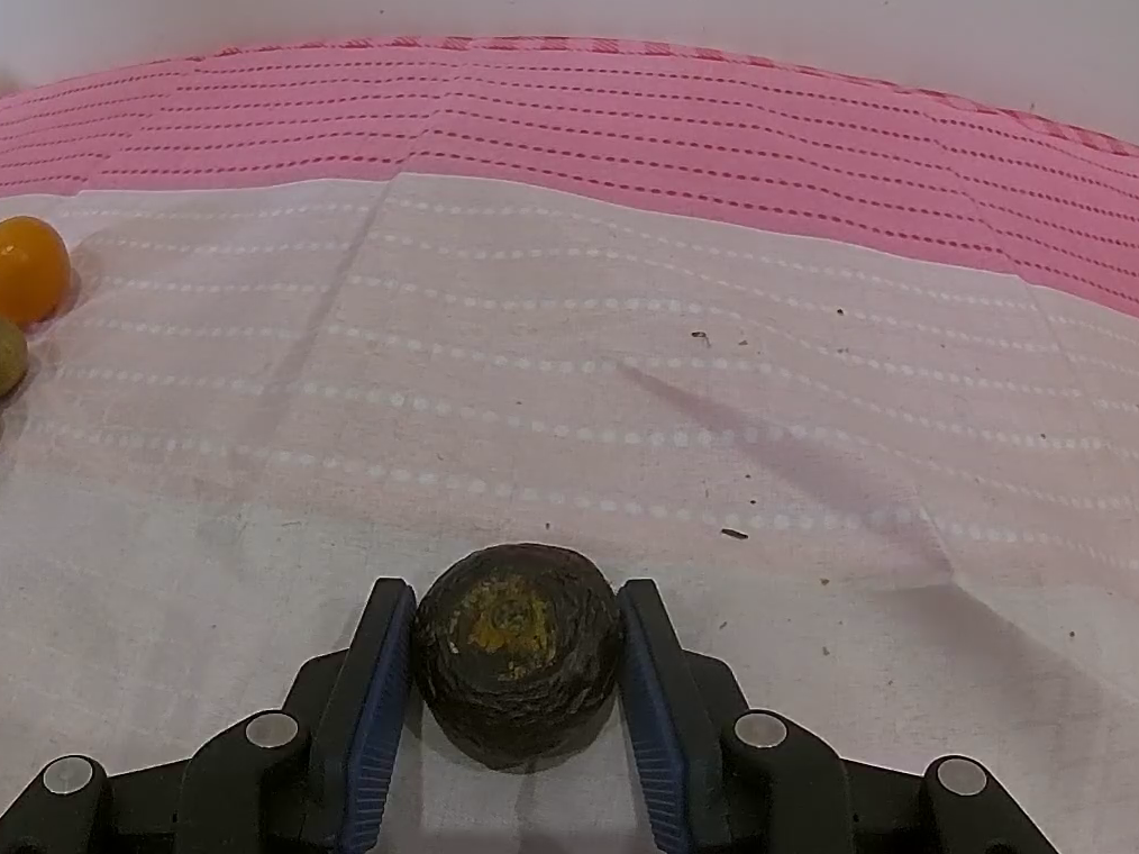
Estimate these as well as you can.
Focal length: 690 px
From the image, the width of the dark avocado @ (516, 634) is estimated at 3.4 centimeters.
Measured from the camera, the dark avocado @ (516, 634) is 10.4 centimeters away.
